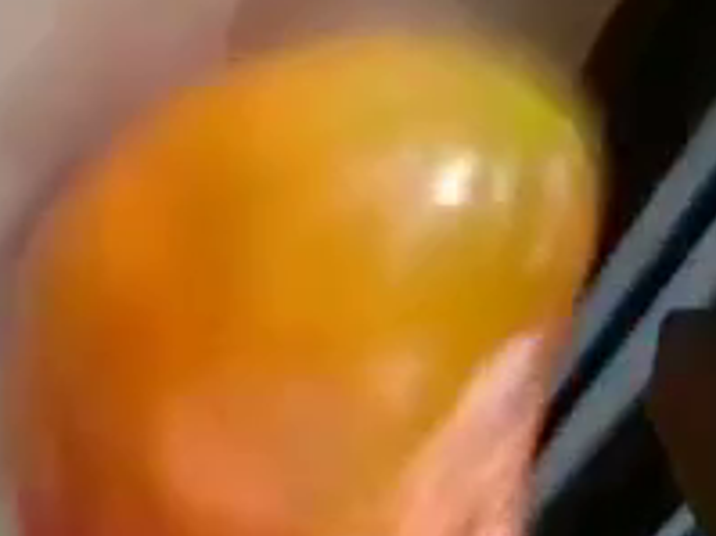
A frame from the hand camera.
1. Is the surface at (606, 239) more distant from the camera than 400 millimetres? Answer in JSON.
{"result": false}
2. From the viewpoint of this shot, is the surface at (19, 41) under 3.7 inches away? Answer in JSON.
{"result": false}
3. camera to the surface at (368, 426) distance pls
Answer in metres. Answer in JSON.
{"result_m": 0.129}
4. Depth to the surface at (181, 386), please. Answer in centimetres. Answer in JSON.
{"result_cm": 12.7}
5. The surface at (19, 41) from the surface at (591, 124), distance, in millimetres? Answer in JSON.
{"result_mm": 79}
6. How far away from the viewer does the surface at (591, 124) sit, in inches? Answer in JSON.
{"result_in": 6.4}
